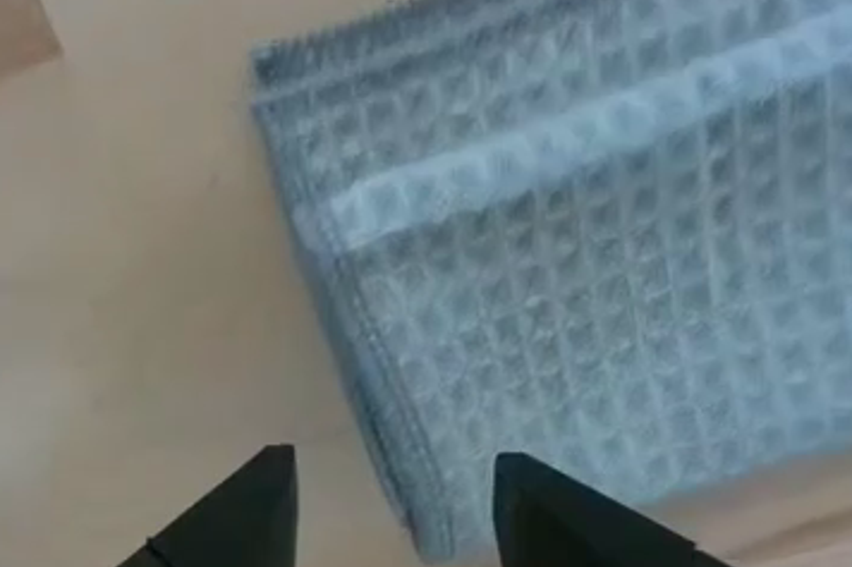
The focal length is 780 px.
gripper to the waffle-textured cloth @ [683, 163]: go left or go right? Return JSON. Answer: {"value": "right"}
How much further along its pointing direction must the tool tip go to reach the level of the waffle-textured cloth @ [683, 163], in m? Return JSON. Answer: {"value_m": 0.046}
